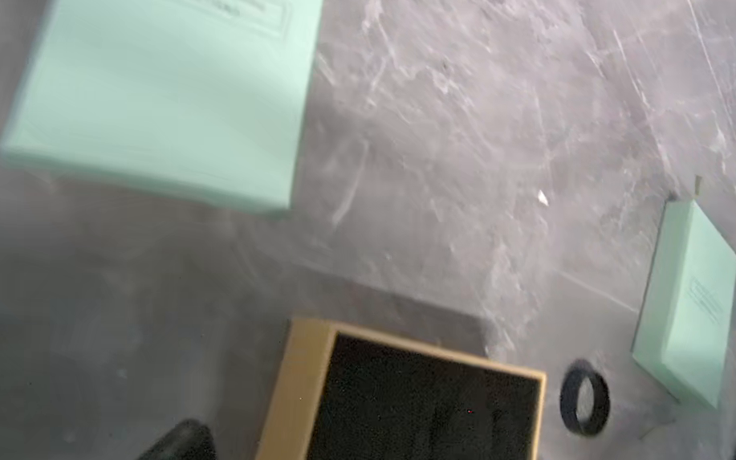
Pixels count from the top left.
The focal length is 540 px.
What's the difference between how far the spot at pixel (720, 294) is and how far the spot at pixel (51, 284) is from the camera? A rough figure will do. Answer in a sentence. The distance from the camera to the spot at pixel (720, 294) minus the distance to the spot at pixel (51, 284) comes out to 11 cm.
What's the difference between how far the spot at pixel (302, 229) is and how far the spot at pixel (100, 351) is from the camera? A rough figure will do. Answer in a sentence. The distance from the camera to the spot at pixel (302, 229) minus the distance to the spot at pixel (100, 351) comes out to 2 cm.
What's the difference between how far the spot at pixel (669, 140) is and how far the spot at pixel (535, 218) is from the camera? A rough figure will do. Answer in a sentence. The distance from the camera to the spot at pixel (669, 140) minus the distance to the spot at pixel (535, 218) comes out to 5 cm.
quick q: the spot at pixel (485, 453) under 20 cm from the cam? yes
